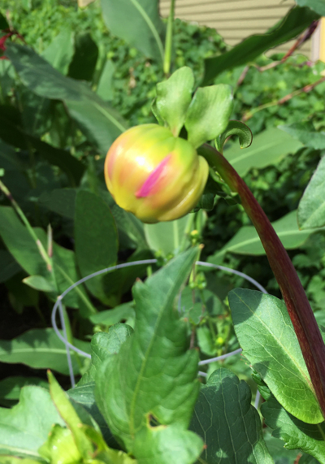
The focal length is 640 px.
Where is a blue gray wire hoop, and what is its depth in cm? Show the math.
Location: (123, 266)
Edge pixels: (51, 319), (266, 292)
Apparent span = sqrt((266 - 51)^2 + (319 - 292)^2) = 217 px
Physical span: about 25.6 cm
Depth = focal length * physical span / apparent span = 640 * 25.6 / 217 = 75.5 cm
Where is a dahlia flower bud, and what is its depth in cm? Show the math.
Location: (154, 173)
Edge pixels: (110, 148), (199, 198)
Apparent span = sqrt((199 - 110)^2 + (198 - 148)^2) = 102 px
Physical span: about 3.4 cm
Depth = focal length * physical span / apparent span = 640 * 3.4 / 102 = 21.3 cm
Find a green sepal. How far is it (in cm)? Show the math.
Location: (174, 99)
Edge pixels: (166, 125), (184, 66)
Apparent span = sqrt((184 - 166)^2 + (125 - 66)^2) = 62 px
Physical span: about 2.1 cm
Depth = focal length * physical span / apparent span = 640 * 2.1 / 62 = 21.7 cm
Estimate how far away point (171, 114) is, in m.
0.221
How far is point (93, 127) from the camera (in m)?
0.781
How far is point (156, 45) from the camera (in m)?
0.819
